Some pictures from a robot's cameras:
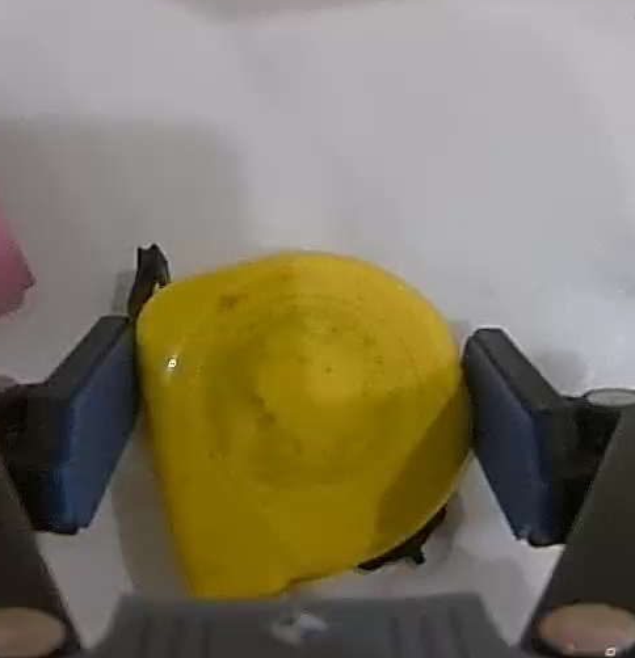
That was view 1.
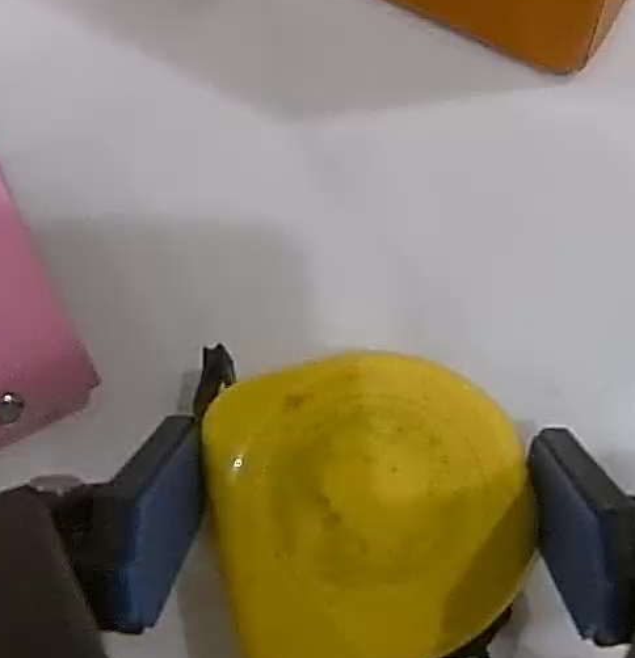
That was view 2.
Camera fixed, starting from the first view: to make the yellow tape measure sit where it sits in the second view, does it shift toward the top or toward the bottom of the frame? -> toward the bottom
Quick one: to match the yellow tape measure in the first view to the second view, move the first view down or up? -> down
